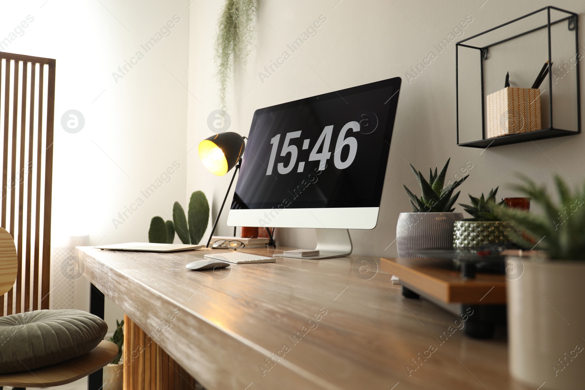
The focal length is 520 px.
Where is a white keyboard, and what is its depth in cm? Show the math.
Pixel: (240, 258)
Endpoints: (204, 255), (275, 260)
Apparent span = √((275 − 204)² + (260 − 255)²) = 71 px
Physical span ≈ 18.9 cm
Distance from the camera = focal length × physical span / apparent span = 520 × 18.9 / 71 = 138.4 cm
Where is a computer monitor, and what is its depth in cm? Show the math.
Pixel: (319, 165)
Endpoints: (229, 224), (399, 84)
Apparent span = √((399 − 229)² + (224 − 84)²) = 220 px
Physical span ≈ 65.0 cm
Distance from the camera = focal length × physical span / apparent span = 520 × 65.0 / 220 = 153.6 cm
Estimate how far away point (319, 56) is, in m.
1.88
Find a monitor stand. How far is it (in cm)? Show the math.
Pixel: (330, 243)
Endpoints: (272, 255), (351, 238)
Apparent span = √((351 − 272)² + (255 − 238)²) = 81 px
Physical span ≈ 23.9 cm
Distance from the camera = focal length × physical span / apparent span = 520 × 23.9 / 81 = 153.4 cm
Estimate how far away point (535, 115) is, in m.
1.14
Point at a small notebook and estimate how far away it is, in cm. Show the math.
Pixel: (149, 247)
Endpoints: (96, 247), (200, 246)
Apparent span = √((200 − 96)² + (247 − 246)²) = 104 px
Physical span ≈ 35.4 cm
Distance from the camera = focal length × physical span / apparent span = 520 × 35.4 / 104 = 177.0 cm
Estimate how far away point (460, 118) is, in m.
1.33
